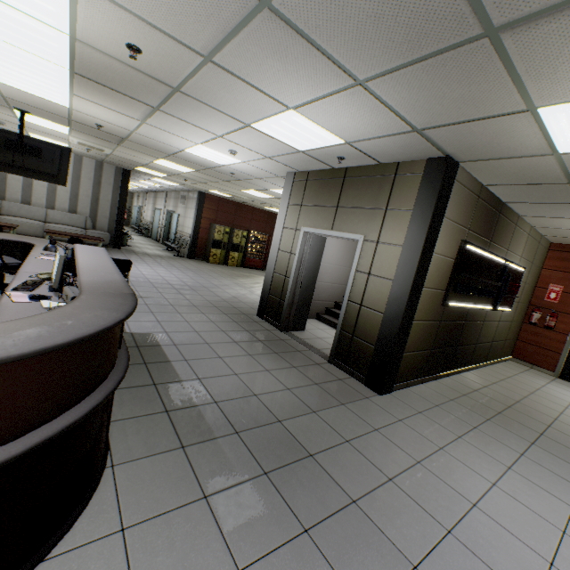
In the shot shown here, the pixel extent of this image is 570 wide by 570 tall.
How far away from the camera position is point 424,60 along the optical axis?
2.07 meters

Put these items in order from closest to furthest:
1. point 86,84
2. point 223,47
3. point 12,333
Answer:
point 12,333 → point 223,47 → point 86,84

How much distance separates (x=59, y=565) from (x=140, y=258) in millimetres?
10762

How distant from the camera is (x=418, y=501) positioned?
7.61 feet

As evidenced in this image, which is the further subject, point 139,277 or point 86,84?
point 139,277

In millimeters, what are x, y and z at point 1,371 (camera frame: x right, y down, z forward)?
(-1063, 326, 1068)

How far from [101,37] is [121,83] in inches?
38.3

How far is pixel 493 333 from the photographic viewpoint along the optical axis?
21.4ft

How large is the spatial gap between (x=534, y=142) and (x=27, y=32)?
5.20 m

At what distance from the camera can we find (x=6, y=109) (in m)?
6.25

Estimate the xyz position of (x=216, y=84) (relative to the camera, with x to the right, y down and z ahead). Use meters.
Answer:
(-0.73, -2.16, 3.07)

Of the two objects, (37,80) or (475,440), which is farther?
(37,80)

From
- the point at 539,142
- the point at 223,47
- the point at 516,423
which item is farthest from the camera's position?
the point at 516,423

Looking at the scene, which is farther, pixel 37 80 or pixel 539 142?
pixel 37 80

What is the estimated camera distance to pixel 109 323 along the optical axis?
1.47m

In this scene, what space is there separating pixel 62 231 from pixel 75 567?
38.6 feet

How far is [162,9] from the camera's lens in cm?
213

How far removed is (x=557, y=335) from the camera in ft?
23.5

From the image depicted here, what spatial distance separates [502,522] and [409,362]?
7.21 ft

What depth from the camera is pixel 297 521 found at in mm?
1928

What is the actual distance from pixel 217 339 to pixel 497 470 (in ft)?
12.8

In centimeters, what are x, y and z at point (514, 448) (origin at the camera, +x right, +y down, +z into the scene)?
(277, 197, 344)

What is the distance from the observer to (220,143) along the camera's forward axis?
5215 mm
